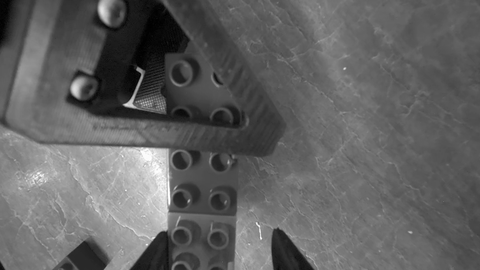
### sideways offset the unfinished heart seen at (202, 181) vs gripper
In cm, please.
Left 0.9 cm.

